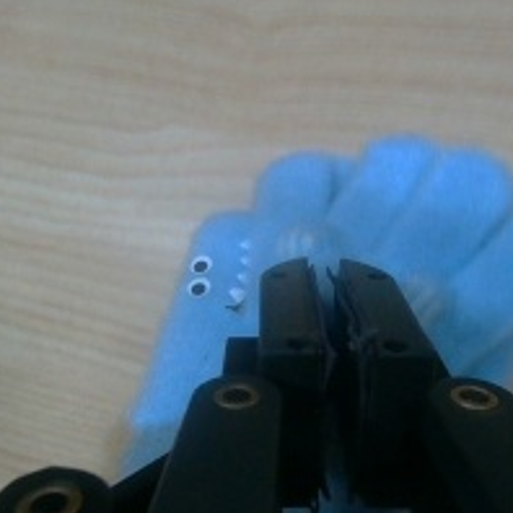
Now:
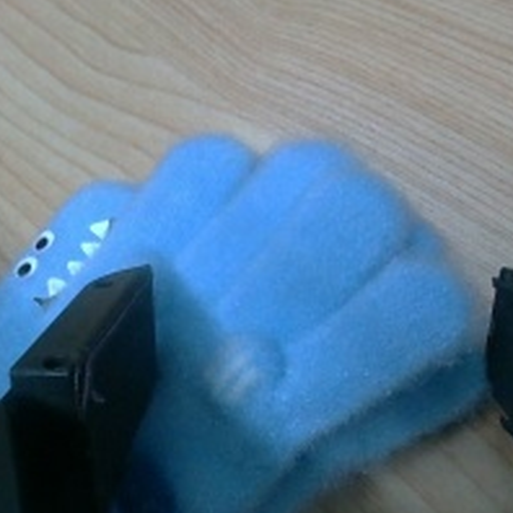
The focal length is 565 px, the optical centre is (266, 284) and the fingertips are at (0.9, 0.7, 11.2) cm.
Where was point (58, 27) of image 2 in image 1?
[67, 135]
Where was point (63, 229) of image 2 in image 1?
[215, 251]
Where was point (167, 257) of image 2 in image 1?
[319, 244]
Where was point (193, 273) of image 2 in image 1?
[345, 250]
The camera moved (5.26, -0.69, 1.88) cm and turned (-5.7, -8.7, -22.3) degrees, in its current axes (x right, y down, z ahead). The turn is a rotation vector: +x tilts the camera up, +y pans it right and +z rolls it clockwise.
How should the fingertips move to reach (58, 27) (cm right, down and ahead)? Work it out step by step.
Same point in image 1: (67, 135)
Lens distortion: small
With the camera's turn undone = (67, 135) rotated by (5.7, 8.7, 22.3) degrees = (233, 31)
Parallax in x = 233 - 58 = 175 px
Pixels from centre = 233 - 266 = -33 px
Depth = (focal length * move right - pixels from centre * move ahead) / parallax = (565 * 5.26 - (-33) * 1.88) / 175 = (2971.9 - (-62.04)) / 175 = 3033.94 / 175 = 17.3 cm
Right of the camera = (x - centre x) * depth / focal length = (58 - 266) * 17.3 / 565 = -6.4 cm
Down from the camera = (y - centre y) * depth / focal length = (27 - 284) * 17.3 / 565 = -7.9 cm
Offset = (right, down, depth) - fingertips = (-6.4, -7.9, 17.3) - (0.9, 0.7, 11.2) = (-7.3, -8.6, 6.1) cm
Between the fingers? no
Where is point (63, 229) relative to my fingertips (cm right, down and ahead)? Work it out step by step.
Same point in image 1: (215, 251)
Lens distortion: small
With the camera's turn undone = (215, 251) rotated by (5.7, 8.7, 22.3) degrees = (326, 195)
Parallax in x = 326 - 63 = 263 px
Pixels from centre = 326 - 266 = 60 px
Depth = (focal length * move right - pixels from centre * move ahead) / parallax = (565 * 5.26 - 60 * 1.88) / 263 = (2971.9 - 112.8) / 263 = 2859.1 / 263 = 10.9 cm
Right of the camera = (x - centre x) * depth / focal length = (63 - 266) * 10.9 / 565 = -3.9 cm
Down from the camera = (y - centre y) * depth / focal length = (229 - 284) * 10.9 / 565 = -1.1 cm
Offset = (right, down, depth) - fingertips = (-3.9, -1.1, 10.9) - (0.9, 0.7, 11.2) = (-4.8, -1.8, -0.3) cm
Between the fingers? maybe
